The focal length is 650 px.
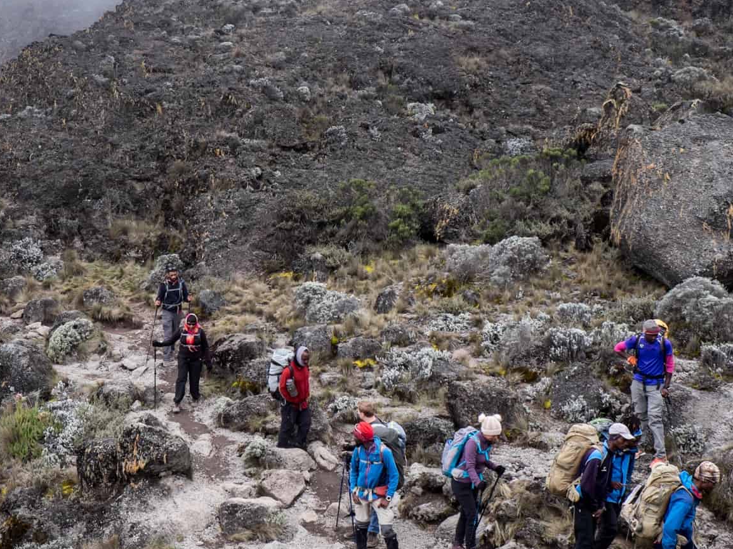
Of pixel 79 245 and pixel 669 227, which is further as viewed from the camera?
pixel 79 245

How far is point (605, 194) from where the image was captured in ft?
50.4

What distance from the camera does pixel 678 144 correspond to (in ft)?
43.9

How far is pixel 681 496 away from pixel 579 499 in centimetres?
80

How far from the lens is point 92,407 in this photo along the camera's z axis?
30.5ft

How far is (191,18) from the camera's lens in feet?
85.4

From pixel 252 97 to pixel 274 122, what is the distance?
1.43 meters

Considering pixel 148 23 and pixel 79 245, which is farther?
pixel 148 23

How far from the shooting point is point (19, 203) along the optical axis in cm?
1754

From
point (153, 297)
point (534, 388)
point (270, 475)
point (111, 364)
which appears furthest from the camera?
point (153, 297)

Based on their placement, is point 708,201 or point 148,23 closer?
point 708,201

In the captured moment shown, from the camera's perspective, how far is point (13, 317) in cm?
1344

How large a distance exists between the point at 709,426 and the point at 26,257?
15.1 m

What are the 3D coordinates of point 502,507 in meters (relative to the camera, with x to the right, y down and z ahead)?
(1.42, 2.41, 6.90)

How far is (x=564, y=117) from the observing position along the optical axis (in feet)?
69.9

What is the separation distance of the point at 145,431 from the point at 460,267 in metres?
7.41

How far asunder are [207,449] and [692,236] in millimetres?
8998

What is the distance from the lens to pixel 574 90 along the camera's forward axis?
22779mm

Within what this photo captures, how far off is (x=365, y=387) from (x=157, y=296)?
4.33m

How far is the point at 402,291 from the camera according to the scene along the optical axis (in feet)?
43.8

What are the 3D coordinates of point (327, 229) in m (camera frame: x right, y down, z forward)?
(-0.99, -1.17, 16.59)

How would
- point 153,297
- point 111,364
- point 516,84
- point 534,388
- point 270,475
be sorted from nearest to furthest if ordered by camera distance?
1. point 270,475
2. point 534,388
3. point 111,364
4. point 153,297
5. point 516,84

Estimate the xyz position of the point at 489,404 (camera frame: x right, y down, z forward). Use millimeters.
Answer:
(1588, 1665, 8479)
